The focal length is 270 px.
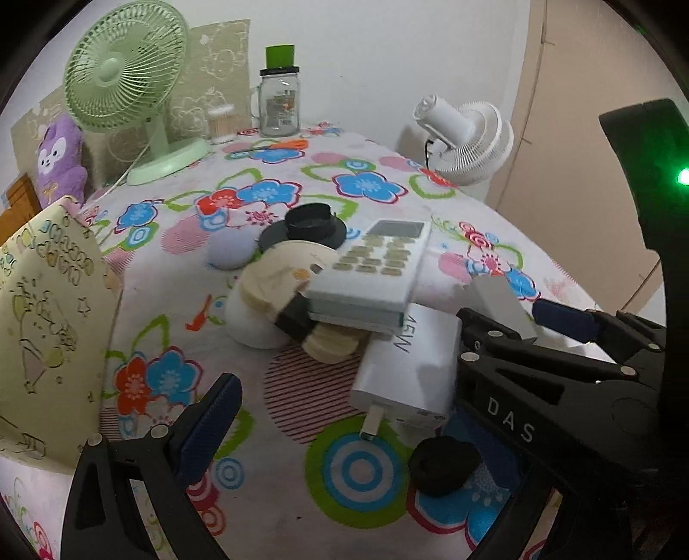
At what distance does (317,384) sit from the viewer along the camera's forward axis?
132 millimetres

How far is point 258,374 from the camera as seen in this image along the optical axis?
13.2cm

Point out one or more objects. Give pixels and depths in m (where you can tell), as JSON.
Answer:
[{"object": "white fan", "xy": [469, 138], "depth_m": 0.554}, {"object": "flowered cloth", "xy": [301, 172], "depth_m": 0.296}, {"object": "purple plush toy", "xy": [60, 159]}, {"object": "black hat", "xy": [310, 224], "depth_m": 0.200}, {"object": "green lid", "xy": [280, 57]}, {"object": "mint-green wire-grilled desk fan", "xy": [125, 69]}]

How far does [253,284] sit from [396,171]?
10.65 inches

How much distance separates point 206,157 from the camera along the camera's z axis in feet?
1.146

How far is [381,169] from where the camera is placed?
1.032 feet

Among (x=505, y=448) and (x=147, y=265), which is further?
(x=147, y=265)

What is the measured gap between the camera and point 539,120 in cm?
66.5

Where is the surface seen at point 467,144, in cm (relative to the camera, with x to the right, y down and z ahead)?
(31.8, -41.6, 56.3)

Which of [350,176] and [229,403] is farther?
[350,176]

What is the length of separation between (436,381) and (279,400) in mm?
77

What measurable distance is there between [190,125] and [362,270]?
0.564 m

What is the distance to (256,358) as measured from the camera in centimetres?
13.9

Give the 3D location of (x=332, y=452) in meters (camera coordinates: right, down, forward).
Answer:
(-0.007, 0.071, 0.109)

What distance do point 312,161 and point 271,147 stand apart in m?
0.106

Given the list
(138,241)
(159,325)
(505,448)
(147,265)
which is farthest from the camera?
(138,241)

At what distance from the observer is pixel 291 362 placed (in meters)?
0.139

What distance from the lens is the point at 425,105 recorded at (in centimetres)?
52.1
